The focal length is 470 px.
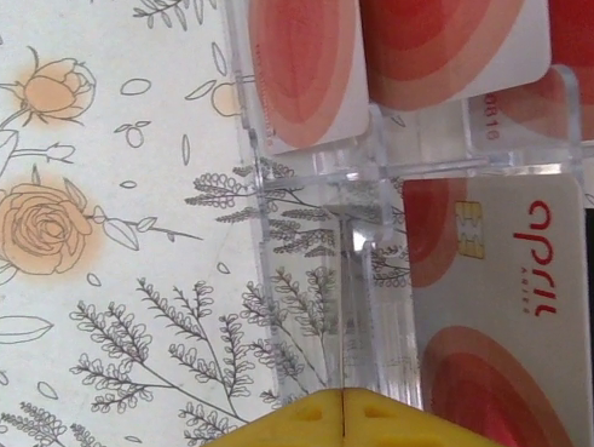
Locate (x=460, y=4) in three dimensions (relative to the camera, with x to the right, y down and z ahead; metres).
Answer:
(0.028, -0.038, 0.080)

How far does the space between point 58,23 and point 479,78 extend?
0.12 metres

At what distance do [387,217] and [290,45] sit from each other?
5.6cm

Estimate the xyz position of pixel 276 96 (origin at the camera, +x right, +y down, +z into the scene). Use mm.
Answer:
(-5, -33, 124)

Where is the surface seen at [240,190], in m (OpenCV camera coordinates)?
(-0.016, -0.009, 0.140)

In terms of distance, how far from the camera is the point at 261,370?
0.15 metres

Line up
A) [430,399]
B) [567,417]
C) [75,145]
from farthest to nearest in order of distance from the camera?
[75,145], [430,399], [567,417]

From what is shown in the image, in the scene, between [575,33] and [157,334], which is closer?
[575,33]

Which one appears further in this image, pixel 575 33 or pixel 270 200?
pixel 270 200

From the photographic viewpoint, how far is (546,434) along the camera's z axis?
0.257 feet

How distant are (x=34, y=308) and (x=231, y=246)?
0.06m

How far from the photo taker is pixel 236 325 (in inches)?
5.69

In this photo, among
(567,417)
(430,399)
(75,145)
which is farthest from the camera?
(75,145)

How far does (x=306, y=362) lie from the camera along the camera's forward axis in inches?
5.75

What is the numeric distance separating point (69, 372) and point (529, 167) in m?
0.14

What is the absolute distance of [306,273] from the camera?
14.3cm

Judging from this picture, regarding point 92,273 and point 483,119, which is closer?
point 483,119

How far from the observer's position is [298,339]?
0.476 ft

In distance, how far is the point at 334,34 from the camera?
0.09m

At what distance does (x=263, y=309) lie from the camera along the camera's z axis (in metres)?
0.14

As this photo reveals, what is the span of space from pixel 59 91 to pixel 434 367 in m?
0.12

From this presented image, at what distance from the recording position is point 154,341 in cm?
14.5

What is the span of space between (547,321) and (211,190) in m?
0.10
